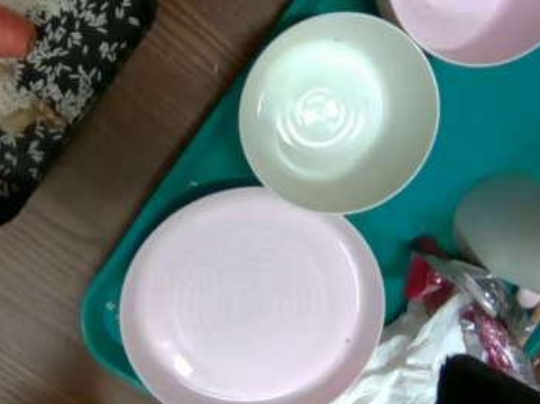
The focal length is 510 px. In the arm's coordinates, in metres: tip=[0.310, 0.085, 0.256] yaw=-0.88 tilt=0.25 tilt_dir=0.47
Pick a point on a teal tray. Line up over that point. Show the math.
Teal tray: at (534, 109)
Where the gripper would land: (175, 167)
Offset right in the image ≈ 0.250 m
Offset up in the image ≈ 0.041 m
Image right, in the arm's axes = (cos(yaw), sin(yaw)) = (cos(-0.88), sin(-0.88)) = (0.637, -0.771)
Image up, in the arm's axes = (-sin(yaw), cos(yaw)) = (0.771, 0.637)
Move = offset right × image right + offset up × image up = 0.250 × (0.637, -0.771) + 0.041 × (0.771, 0.637) = (0.191, -0.167) m
Target = tip + move = (0.310, 0.085) + (0.191, -0.167) = (0.501, -0.082) m
Distance to move = √(0.191² + (-0.167)²) = 0.254 m
Lined up already (within 0.02 m)? 0.254 ≥ 0.02, so no
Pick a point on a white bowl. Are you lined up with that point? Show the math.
White bowl: at (341, 94)
Where the gripper would land: (175, 167)
Offset right in the image ≈ 0.109 m
Offset up in the image ≈ 0.050 m
Image right, in the arm's axes = (cos(yaw), sin(yaw)) = (cos(-0.88), sin(-0.88)) = (0.637, -0.771)
Image up, in the arm's axes = (-sin(yaw), cos(yaw)) = (0.771, 0.637)
Move = offset right × image right + offset up × image up = 0.109 × (0.637, -0.771) + 0.050 × (0.771, 0.637) = (0.108, -0.052) m
Target = tip + move = (0.310, 0.085) + (0.108, -0.052) = (0.418, 0.033) m
Distance to move = √(0.108² + (-0.052)²) = 0.120 m
Lined up (within 0.02 m)? 0.120 ≥ 0.02, so no
